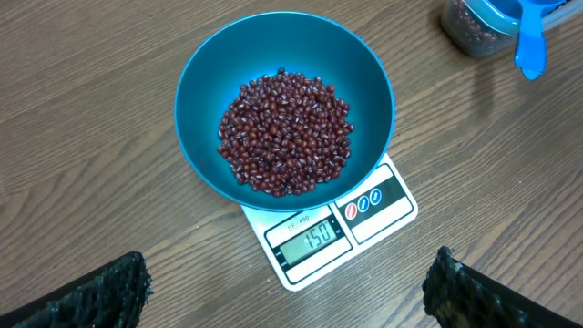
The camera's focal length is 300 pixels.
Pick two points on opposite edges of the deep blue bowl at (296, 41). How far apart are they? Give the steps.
Actual size ≈ 16.7 cm
Edges: (175, 111), (394, 111)
Apparent size = 394 − 175 = 219 px
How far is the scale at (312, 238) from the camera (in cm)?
29.4
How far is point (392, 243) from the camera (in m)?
0.30
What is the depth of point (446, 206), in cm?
30.9
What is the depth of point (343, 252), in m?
0.28
